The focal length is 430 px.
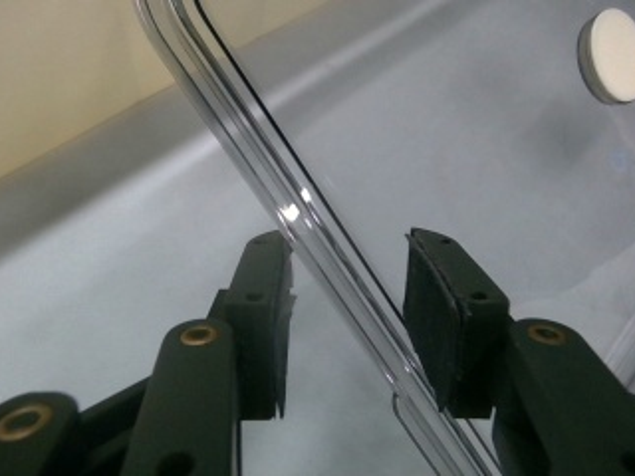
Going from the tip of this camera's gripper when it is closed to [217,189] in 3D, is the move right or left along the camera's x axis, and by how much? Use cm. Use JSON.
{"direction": "left", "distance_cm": 4.3}

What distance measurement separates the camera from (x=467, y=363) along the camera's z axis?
2.97 inches

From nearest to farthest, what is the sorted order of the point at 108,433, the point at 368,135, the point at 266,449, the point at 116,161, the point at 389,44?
the point at 108,433
the point at 266,449
the point at 116,161
the point at 368,135
the point at 389,44

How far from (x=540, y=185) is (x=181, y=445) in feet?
0.601

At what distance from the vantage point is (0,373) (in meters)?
0.120

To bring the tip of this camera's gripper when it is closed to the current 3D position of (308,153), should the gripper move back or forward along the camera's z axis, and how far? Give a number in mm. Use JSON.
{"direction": "forward", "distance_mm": 53}

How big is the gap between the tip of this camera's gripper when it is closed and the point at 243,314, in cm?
4.6

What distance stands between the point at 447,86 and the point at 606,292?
0.109 metres

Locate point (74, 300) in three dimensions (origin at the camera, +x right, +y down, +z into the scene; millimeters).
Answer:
(-76, 19, 131)

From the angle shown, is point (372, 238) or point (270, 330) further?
point (372, 238)

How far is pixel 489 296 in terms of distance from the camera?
0.075 metres

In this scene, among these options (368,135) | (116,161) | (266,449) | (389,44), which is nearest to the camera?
(266,449)

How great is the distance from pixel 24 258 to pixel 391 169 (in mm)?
133

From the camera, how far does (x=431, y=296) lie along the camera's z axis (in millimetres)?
86

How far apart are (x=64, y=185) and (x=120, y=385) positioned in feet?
0.227

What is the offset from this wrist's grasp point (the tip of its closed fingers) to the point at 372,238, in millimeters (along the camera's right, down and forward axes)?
(13, -7, 46)

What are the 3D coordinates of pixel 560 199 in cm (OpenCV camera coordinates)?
(10.4, -1.7, 18.6)

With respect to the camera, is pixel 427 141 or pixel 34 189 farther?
pixel 427 141

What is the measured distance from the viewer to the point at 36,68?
0.374 feet

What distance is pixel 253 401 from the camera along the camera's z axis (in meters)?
0.075

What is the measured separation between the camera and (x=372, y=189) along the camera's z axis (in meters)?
0.168

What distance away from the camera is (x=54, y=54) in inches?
4.50

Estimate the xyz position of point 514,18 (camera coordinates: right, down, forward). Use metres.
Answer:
(0.101, -0.112, 0.221)

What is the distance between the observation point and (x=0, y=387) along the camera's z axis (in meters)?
0.119

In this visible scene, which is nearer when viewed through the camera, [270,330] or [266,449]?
[270,330]

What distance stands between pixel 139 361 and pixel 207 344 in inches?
3.04

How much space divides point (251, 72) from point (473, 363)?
14.3 centimetres
